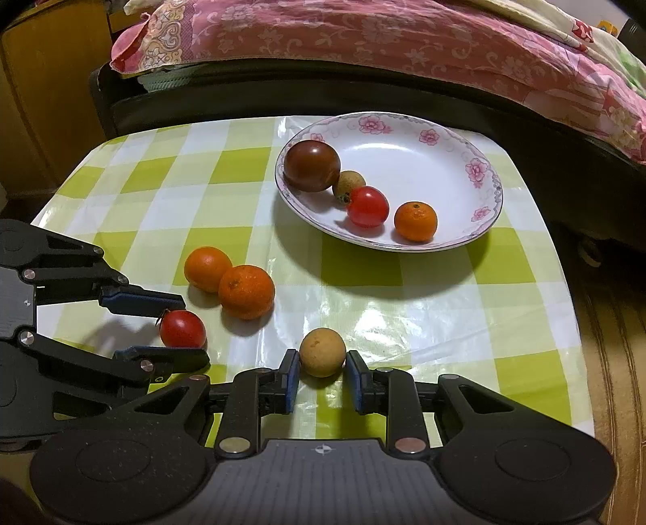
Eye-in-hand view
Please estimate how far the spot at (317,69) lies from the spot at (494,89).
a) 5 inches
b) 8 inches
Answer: b
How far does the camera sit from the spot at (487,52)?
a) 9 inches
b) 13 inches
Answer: a
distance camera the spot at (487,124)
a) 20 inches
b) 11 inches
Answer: b
